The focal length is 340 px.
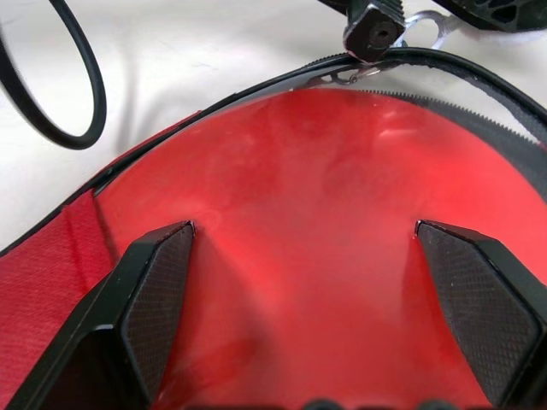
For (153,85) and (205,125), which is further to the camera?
(153,85)

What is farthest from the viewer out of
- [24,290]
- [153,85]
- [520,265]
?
[153,85]

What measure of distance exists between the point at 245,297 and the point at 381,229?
4.7 centimetres

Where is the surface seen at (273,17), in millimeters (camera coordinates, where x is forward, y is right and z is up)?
(204, 3, 115)

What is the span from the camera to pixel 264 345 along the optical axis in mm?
88

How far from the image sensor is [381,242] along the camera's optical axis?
0.340ft

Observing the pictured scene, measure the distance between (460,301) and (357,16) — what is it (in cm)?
9.2

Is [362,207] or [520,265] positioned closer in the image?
[520,265]

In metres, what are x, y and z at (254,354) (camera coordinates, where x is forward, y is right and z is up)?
(0.087, -0.004, -0.039)

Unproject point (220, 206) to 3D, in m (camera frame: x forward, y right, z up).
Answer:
(0.110, -0.016, 0.000)

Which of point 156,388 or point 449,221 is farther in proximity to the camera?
point 449,221

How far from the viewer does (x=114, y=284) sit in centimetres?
6.5

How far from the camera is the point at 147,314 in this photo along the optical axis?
6.8 cm

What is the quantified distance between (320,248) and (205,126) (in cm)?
6.2

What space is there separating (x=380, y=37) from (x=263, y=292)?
0.304 ft

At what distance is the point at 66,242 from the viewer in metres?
0.10

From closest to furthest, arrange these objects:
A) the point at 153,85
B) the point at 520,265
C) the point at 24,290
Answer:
1. the point at 520,265
2. the point at 24,290
3. the point at 153,85

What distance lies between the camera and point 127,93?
0.560ft

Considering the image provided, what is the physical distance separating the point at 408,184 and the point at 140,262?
8.9cm

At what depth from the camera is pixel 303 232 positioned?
0.10 m

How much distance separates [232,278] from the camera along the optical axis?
0.10 metres

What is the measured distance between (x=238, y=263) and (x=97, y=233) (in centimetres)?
4.2

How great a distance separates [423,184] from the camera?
11.4 cm
